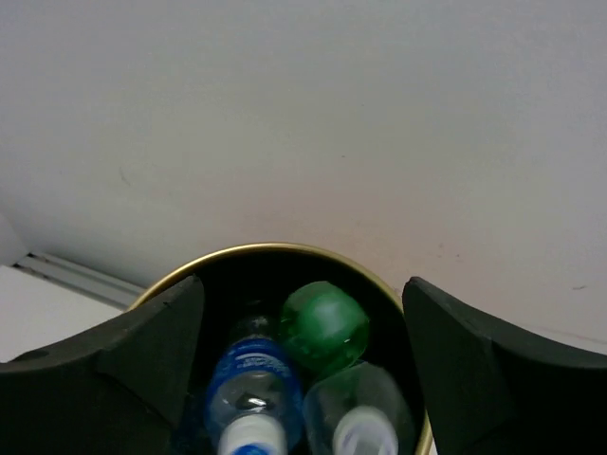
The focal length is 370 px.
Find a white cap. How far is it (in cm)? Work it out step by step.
Location: (256, 431)
Endpoints: (222, 434), (285, 434)
Span in the image = 285 - 222 = 63 px
Real span ≈ 3.1 cm
Depth = focal length · real span / span in the image = 370 · 3.1 / 63 = 18.2 cm
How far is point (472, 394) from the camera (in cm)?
9.0
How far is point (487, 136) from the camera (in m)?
0.30
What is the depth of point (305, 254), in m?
0.31
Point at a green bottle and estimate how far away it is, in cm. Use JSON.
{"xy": [323, 321], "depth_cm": 25.1}
